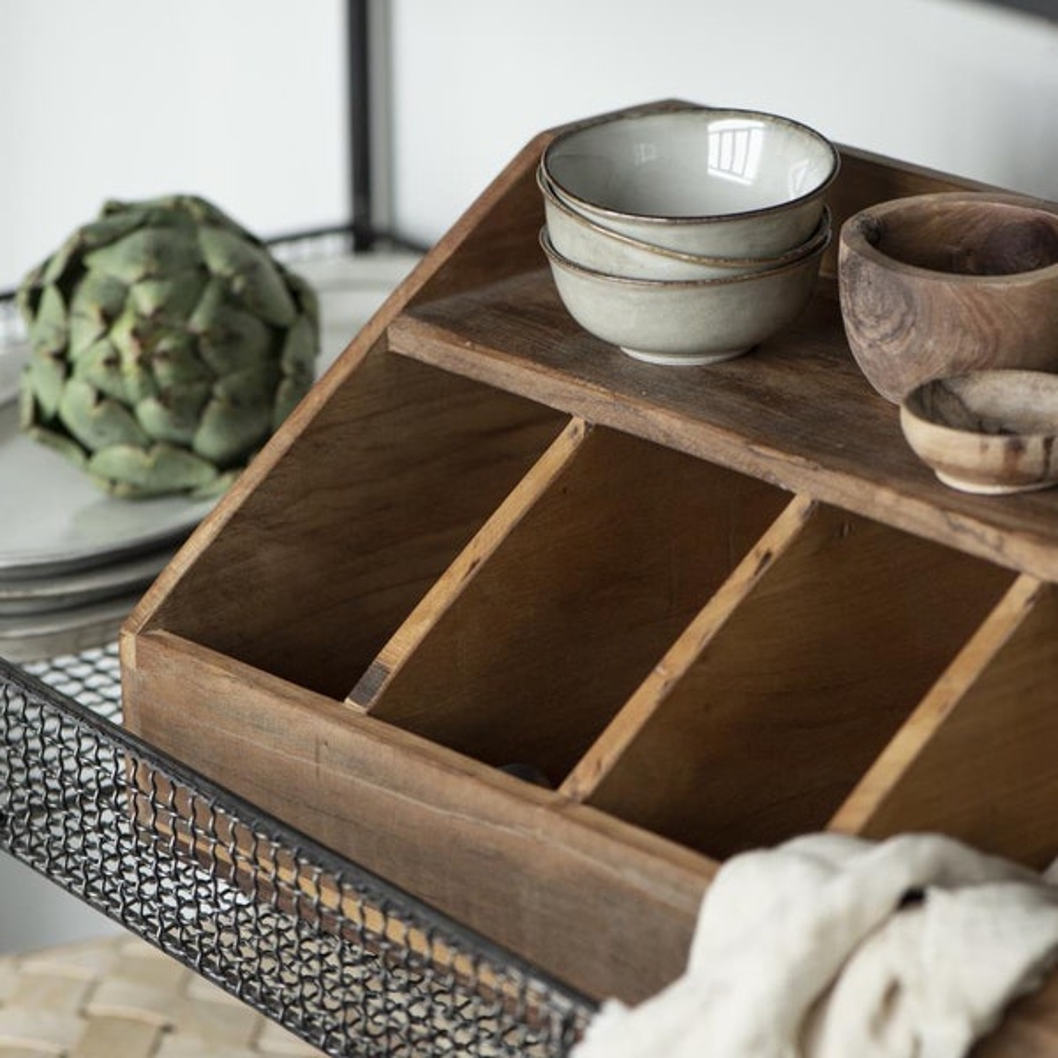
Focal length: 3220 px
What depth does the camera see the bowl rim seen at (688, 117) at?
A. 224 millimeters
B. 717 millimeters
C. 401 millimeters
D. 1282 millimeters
D
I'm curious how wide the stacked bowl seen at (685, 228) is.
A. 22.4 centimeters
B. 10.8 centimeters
B
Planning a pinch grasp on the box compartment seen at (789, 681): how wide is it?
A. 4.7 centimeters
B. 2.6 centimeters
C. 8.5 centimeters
C
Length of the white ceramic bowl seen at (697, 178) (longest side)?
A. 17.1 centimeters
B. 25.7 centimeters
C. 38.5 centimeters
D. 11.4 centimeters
D
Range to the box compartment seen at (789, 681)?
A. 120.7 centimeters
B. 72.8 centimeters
A
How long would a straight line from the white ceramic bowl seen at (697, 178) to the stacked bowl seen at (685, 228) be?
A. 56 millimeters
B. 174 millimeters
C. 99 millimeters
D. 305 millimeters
C
